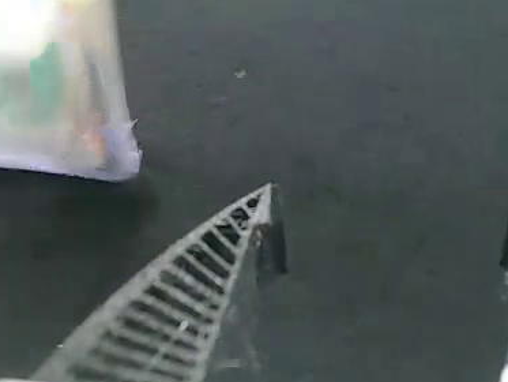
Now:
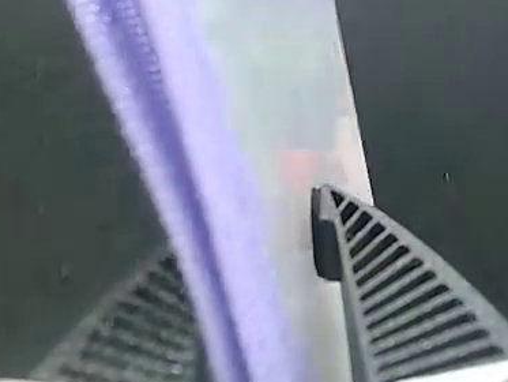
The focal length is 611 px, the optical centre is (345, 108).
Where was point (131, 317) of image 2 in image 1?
on the gripper
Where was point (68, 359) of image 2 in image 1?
on the gripper
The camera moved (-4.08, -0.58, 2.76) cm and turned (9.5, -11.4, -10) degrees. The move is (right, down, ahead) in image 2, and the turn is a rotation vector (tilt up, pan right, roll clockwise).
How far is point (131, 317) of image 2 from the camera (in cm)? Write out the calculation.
Same point in image 1: it moves with the camera, so can't triangulate
Estimated depth ≈ 9.3 cm
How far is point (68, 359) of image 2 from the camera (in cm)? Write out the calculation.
Same point in image 1: it moves with the camera, so can't triangulate
Estimated depth ≈ 8.4 cm
